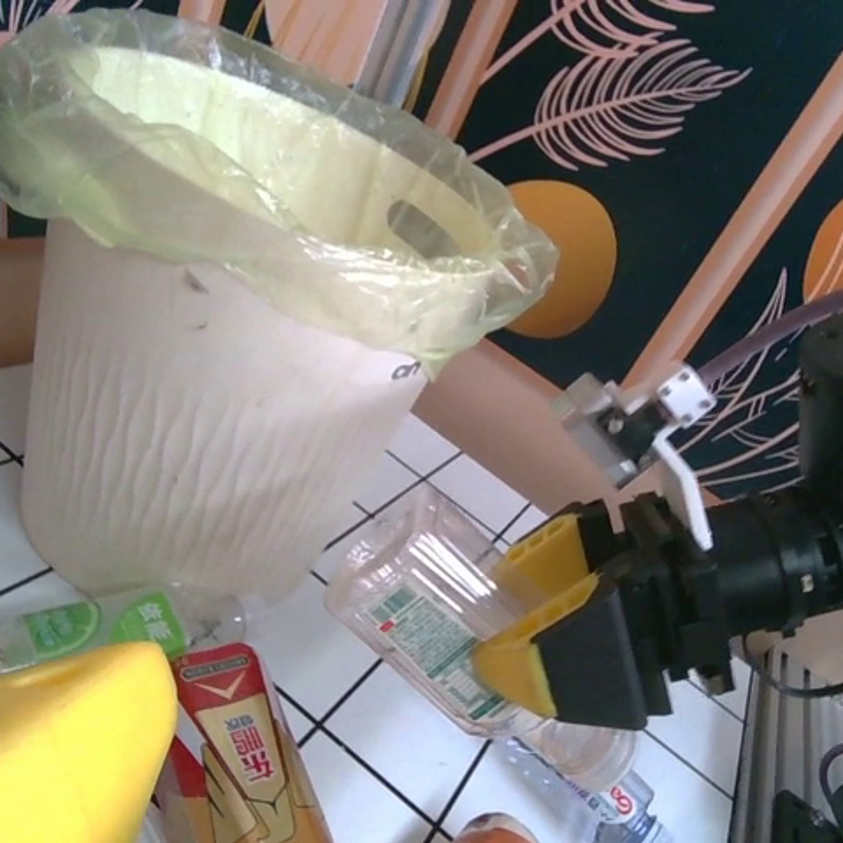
Query: Gripper shoves the green-labelled bottle near (95, 624) sideways, camera view: which way does it go, right or left? Format: JSON
Result: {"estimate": "left"}
Query: If you walked around to the far side and faced the camera, would the green-labelled bottle near (95, 624) be on your left or right relative to the red-labelled bottle near (236, 747)? Format: JSON
Result: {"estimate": "right"}
Query: Assuming x increases rightward, does the red-labelled bottle near (236, 747) have a smaller x-coordinate than the image's centre pixel? Format: JSON
Result: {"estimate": "yes"}
